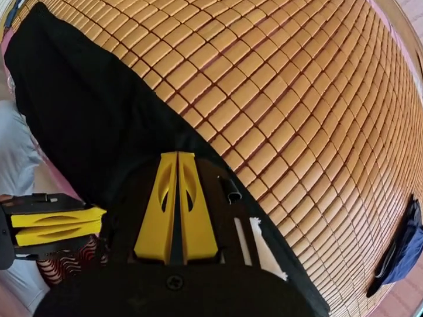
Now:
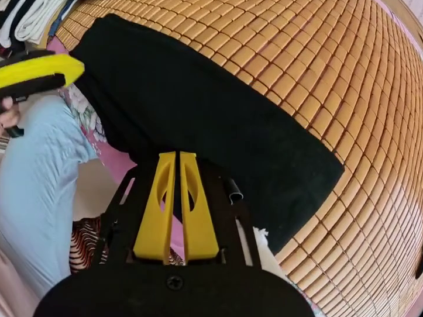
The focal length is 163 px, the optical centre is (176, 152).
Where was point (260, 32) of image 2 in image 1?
[210, 39]
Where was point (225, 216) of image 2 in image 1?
on the gripper
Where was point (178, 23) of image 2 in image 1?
[119, 24]
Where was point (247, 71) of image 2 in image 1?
[182, 93]
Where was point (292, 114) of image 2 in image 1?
[225, 148]
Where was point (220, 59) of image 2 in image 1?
[154, 76]
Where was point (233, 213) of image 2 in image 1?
on the gripper
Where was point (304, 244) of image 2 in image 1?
hidden
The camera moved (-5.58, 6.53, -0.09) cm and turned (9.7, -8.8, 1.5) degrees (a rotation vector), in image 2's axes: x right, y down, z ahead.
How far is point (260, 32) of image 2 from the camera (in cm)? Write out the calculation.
In image 1: (210, 39)
Lens distortion: too large to triangulate
Depth ≈ 17.8 cm
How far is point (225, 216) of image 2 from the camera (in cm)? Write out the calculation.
In image 1: it moves with the camera, so can't triangulate
Depth ≈ 7.1 cm
